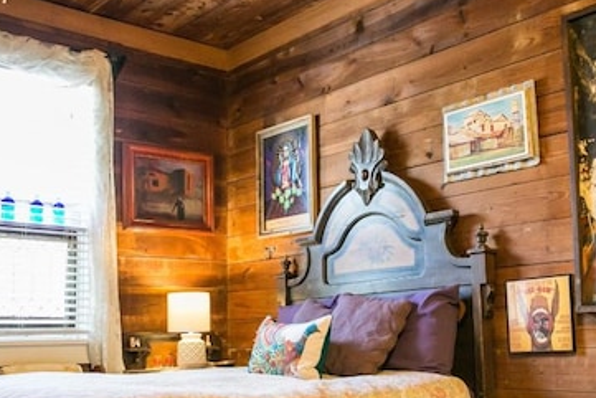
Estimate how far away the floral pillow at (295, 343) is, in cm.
307.2
